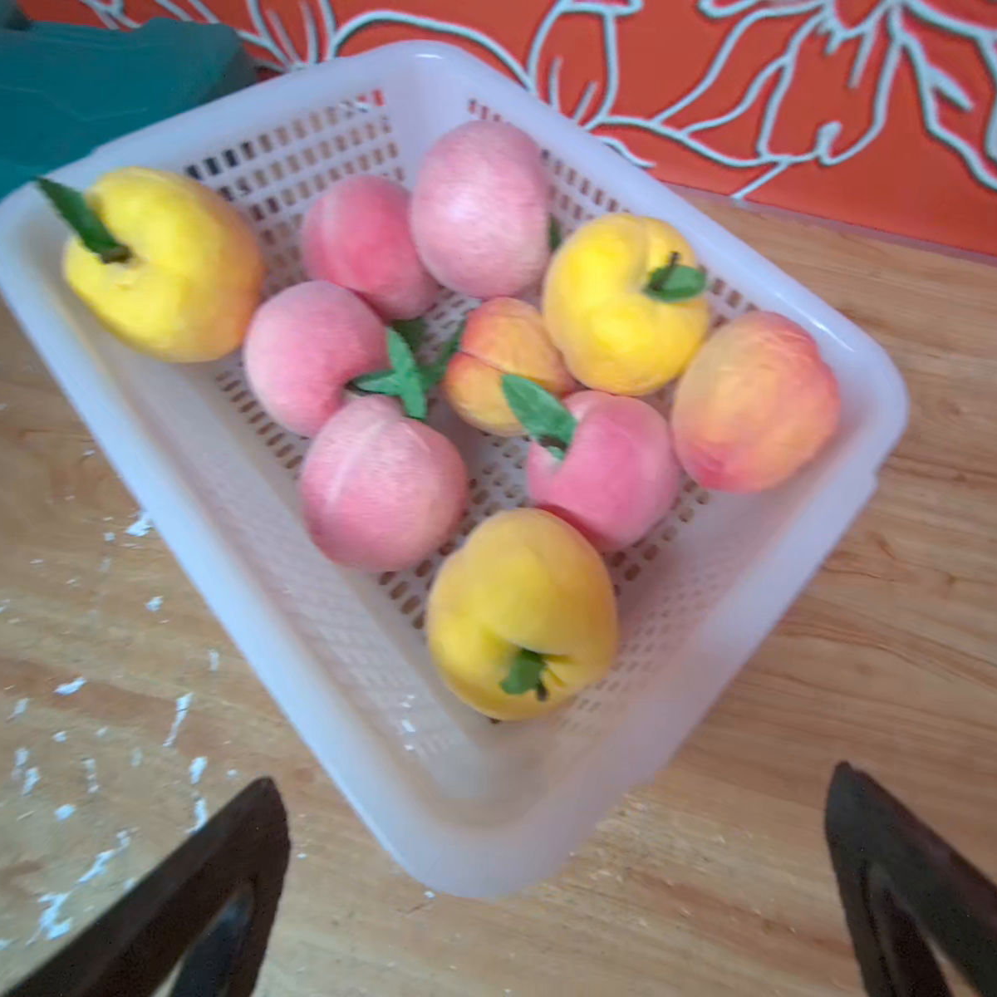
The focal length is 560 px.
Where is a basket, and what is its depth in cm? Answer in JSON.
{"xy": [428, 770], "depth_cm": 17.3}
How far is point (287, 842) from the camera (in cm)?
9.7
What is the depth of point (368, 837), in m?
0.243
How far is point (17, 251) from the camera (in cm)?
23.9
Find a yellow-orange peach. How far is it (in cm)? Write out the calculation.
Pixel: (754, 417)
Endpoints: (702, 347), (799, 467)
Size in pixels = √((799 - 702)² + (467 - 347)²) = 154 px
Real size ≈ 6.3 cm
Distance = focal length · real size / size in pixels = 560 · 6.3 / 154 = 22.9 cm
